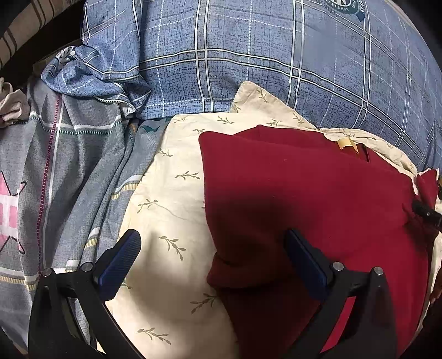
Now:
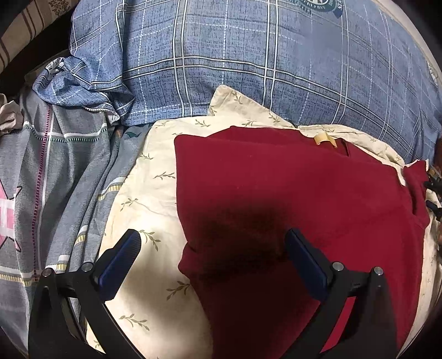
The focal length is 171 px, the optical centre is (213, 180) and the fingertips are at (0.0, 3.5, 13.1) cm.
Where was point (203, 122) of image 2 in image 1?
[226, 119]
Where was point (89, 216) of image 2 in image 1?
[101, 218]
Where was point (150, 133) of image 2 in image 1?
[169, 128]
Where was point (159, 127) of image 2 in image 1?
[178, 122]
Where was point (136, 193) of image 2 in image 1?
[155, 194]
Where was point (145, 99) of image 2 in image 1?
[163, 91]
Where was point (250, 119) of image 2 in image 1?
[275, 119]
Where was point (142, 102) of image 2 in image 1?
[159, 95]
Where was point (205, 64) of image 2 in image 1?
[230, 58]
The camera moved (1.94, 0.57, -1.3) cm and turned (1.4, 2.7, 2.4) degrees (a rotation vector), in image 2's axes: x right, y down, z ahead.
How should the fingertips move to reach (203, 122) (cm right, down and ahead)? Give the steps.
Same point in image 1: (226, 119)
Lens distortion: too large to triangulate
Depth by eye ≈ 25.2 cm
Right of the camera ≈ -1.5 cm
Down from the camera ≈ -9.0 cm
Offset = (right, down, depth) − fingertips = (-1.5, -9.0, 25.2) − (0.0, 3.5, 13.1) = (-1.5, -12.5, 12.1) cm
Is that point where the fingertips would close? no
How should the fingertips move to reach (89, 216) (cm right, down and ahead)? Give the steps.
Same point in image 1: (101, 218)
Lens distortion: too large to triangulate
Depth by eye ≈ 15.0 cm
Right of the camera ≈ -13.8 cm
Down from the camera ≈ 4.1 cm
Offset = (right, down, depth) − fingertips = (-13.8, 4.1, 15.0) − (0.0, 3.5, 13.1) = (-13.8, 0.6, 1.9) cm
Is that point where the fingertips would close? no
